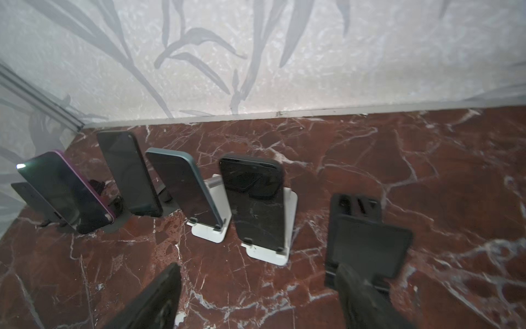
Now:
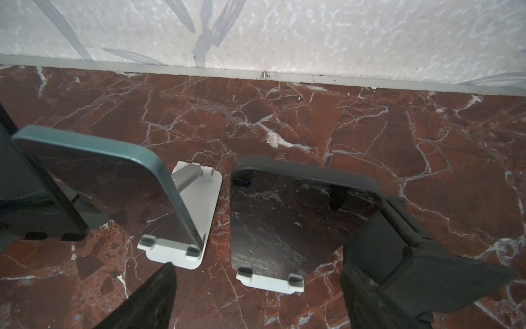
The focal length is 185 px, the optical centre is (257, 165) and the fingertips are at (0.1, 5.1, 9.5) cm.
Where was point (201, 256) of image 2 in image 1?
[223, 233]
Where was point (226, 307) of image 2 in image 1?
[237, 271]
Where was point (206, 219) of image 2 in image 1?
[228, 211]
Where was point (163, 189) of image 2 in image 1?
[197, 179]
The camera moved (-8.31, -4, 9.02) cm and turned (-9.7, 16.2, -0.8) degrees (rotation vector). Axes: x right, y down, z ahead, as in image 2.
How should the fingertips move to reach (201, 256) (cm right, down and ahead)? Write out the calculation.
Same point in image 1: (223, 233)
Lens distortion: small
With the camera's turn undone = (223, 233) rotated by (9.7, -16.2, 0.8) degrees = (167, 203)
Parallax in y = 203 − 256 = -53 px
Pixels from centre = 203 − 165 = 38 px
Depth = (focal length × move down − pixels from centre × move ahead) / parallax = (185 × (-4) − 38 × 9.02) / (-53) = (-740 − 342.76) / (-53) = -1082.76 / (-53) = 20.4 cm
Right of the camera ≈ -6.1 cm
Down from the camera ≈ 9.3 cm
From the fingertips = (right, down, depth) − fingertips = (-6.1, 9.3, 20.4) − (0.1, 5.1, 9.5) = (-6.2, 4.2, 10.9) cm
Between the fingers? no
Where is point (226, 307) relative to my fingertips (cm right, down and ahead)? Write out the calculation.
Same point in image 1: (237, 271)
Lens distortion: small
With the camera's turn undone = (237, 271) rotated by (9.7, -16.2, 0.8) degrees = (183, 238)
Parallax in y = 238 − 307 = -69 px
Pixels from centre = 238 − 165 = 73 px
Depth = (focal length × move down − pixels from centre × move ahead) / parallax = (185 × (-4) − 73 × 9.02) / (-69) = (-740 − 658.46) / (-69) = -1398.46 / (-69) = 20.3 cm
Right of the camera ≈ -3.4 cm
Down from the camera ≈ 14.5 cm
From the fingertips = (right, down, depth) − fingertips = (-3.4, 14.5, 20.3) − (0.1, 5.1, 9.5) = (-3.5, 9.4, 10.8) cm
Between the fingers? no
